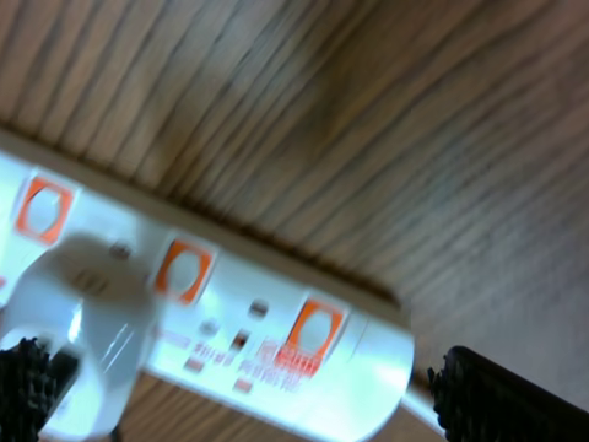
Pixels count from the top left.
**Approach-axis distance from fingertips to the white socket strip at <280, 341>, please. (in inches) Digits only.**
1.9

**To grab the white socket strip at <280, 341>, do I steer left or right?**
right

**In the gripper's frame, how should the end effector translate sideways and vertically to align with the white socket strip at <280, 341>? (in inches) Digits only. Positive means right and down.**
0.4, 1.4

